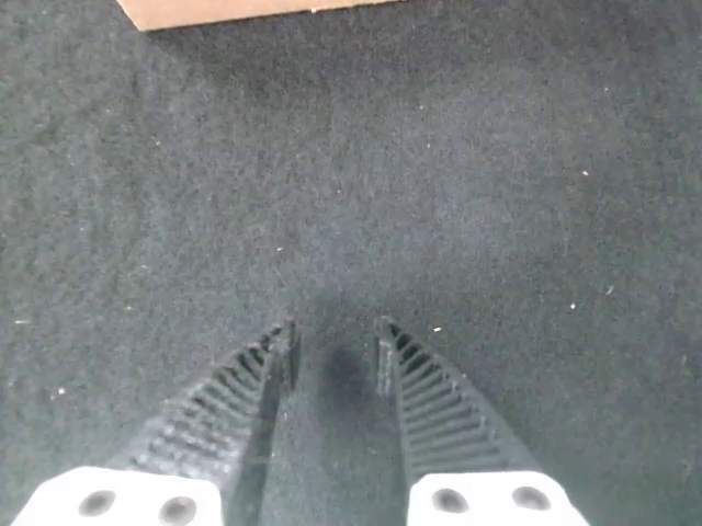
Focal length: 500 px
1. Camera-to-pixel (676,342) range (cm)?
14.0
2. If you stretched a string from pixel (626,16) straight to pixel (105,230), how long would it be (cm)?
16.7
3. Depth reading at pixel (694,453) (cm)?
13.7
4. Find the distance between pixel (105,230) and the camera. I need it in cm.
14.1
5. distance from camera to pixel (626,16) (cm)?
15.2
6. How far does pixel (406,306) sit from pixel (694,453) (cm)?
8.9
